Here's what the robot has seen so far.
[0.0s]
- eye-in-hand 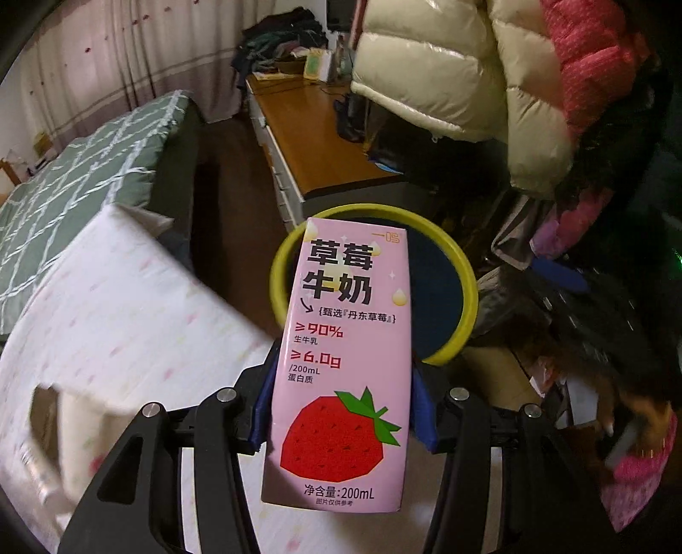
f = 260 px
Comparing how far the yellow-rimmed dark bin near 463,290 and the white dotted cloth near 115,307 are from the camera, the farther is the yellow-rimmed dark bin.
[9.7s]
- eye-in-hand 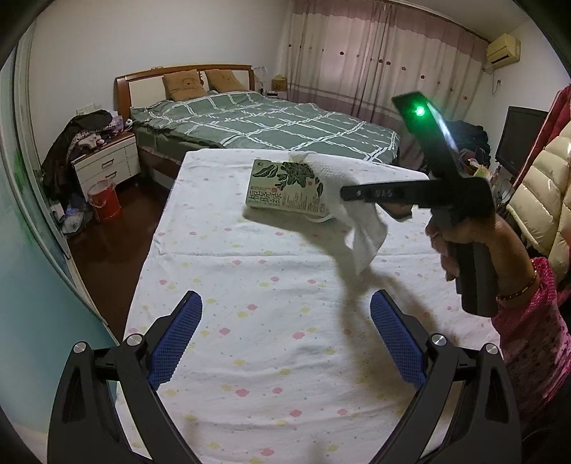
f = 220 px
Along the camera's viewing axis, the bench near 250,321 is 0.202 meters out.
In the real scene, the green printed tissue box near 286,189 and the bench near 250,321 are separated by 0.185 meters, point to point.
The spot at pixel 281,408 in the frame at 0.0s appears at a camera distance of 0.077 meters.
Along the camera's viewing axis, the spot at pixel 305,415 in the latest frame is 0.137 meters out.
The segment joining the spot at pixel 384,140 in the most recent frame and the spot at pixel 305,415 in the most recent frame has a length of 1.859 meters.
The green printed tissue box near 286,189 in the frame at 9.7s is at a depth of 0.305 meters.
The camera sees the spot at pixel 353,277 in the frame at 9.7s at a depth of 0.258 meters.
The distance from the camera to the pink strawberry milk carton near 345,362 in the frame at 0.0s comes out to 0.086 meters.
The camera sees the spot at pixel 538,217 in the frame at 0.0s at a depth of 0.301 meters.
